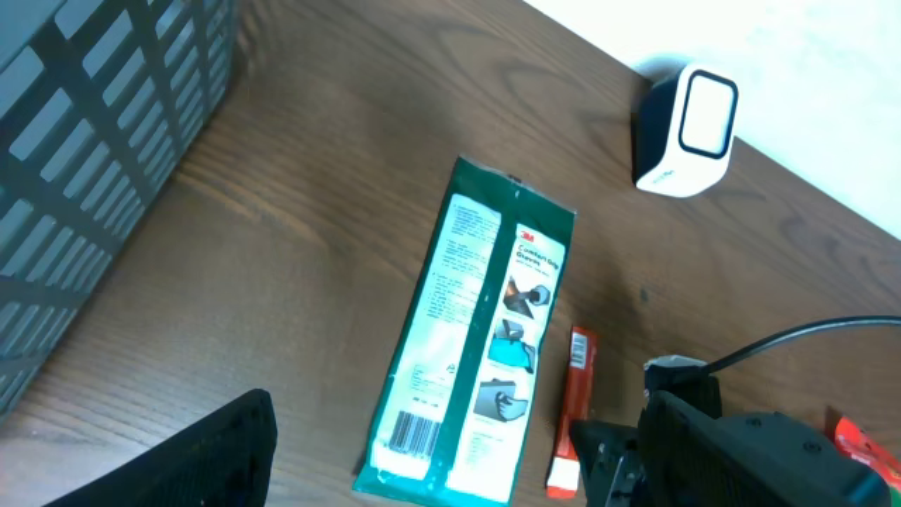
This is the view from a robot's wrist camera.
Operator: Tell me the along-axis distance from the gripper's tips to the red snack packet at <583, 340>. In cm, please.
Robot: 29.9 cm.
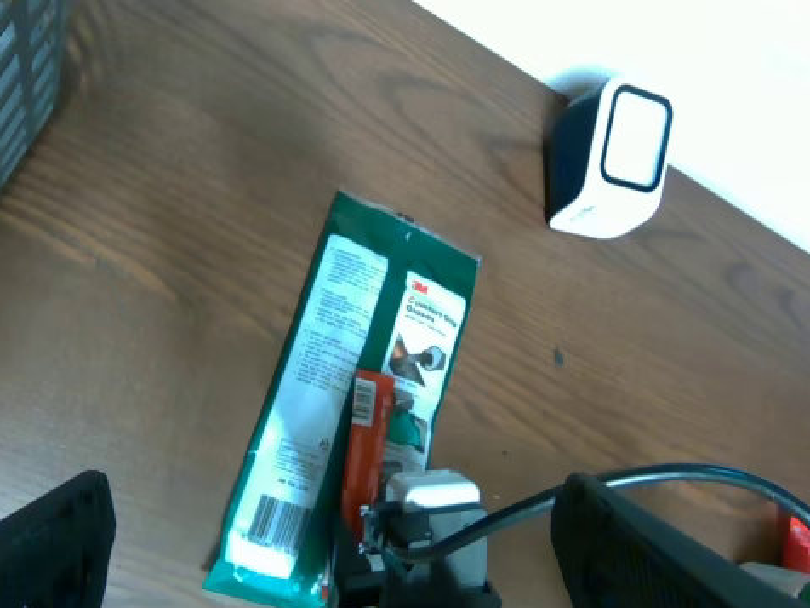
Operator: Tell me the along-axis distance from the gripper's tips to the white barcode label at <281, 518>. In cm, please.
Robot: 19.7 cm.
